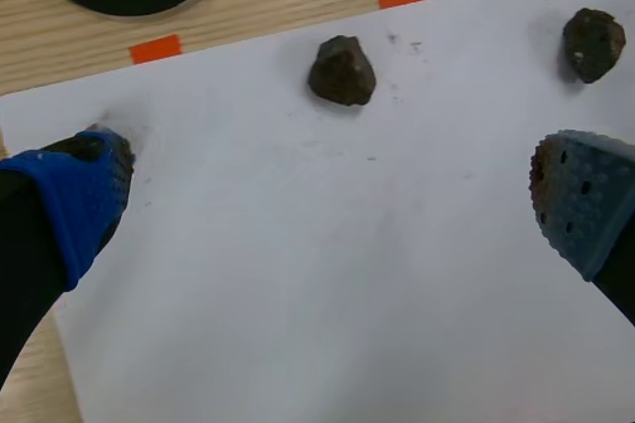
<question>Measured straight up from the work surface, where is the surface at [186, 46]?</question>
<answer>It's 0 mm up.</answer>
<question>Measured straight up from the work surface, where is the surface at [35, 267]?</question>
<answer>It's 121 mm up.</answer>
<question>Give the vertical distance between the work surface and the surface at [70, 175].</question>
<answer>Its height is 113 mm.</answer>
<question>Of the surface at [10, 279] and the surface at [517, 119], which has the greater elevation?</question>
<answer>The surface at [10, 279] is higher.</answer>
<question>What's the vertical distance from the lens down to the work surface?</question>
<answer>It's 205 mm up.</answer>
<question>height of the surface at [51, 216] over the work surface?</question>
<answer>It's 117 mm up.</answer>
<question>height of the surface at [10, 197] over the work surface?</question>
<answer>It's 126 mm up.</answer>
